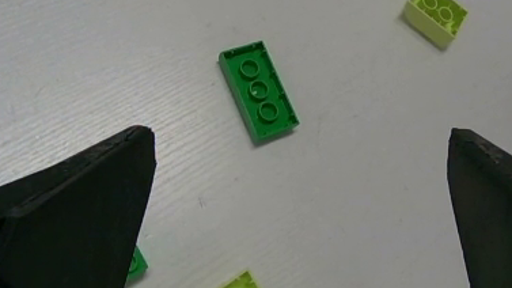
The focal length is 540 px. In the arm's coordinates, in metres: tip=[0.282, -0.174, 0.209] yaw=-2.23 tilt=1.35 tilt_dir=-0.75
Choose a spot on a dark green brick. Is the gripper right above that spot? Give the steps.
Dark green brick: at (247, 67)
Where the gripper would land: (187, 243)
Offset right in the image ≈ 0.026 m
Offset up in the image ≈ 0.115 m
Image right, in the arm's axes = (cos(yaw), sin(yaw)) = (cos(-2.23), sin(-2.23)) = (-0.612, -0.790)
Image up, in the arm's axes = (-sin(yaw), cos(yaw)) = (0.790, -0.612)
Move = offset right × image right + offset up × image up = 0.026 × (-0.612, -0.790) + 0.115 × (0.790, -0.612) = (0.075, -0.091) m
New position = tip + move = (0.282, -0.174) + (0.075, -0.091) = (0.357, -0.265) m
Distance to move = √(0.075² + (-0.091)²) = 0.118 m
Lined up (within 0.02 m)? 0.118 ≥ 0.02, so no
